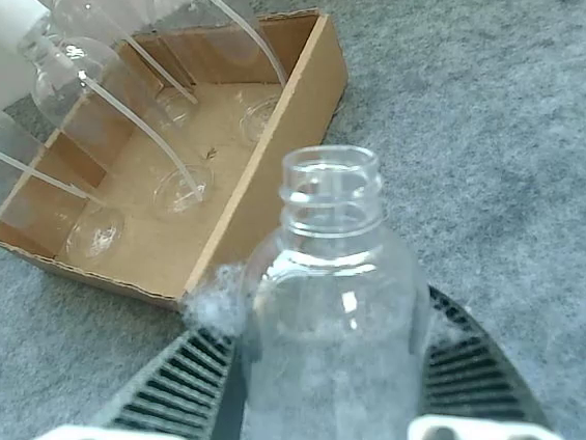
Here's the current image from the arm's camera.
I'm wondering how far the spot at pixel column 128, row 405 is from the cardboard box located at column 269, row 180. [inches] 5
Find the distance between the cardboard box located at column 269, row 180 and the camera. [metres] 0.20
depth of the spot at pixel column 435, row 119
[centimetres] 22
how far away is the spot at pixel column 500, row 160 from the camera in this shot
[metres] 0.19
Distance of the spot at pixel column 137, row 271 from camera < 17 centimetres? No.
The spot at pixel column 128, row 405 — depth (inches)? 4
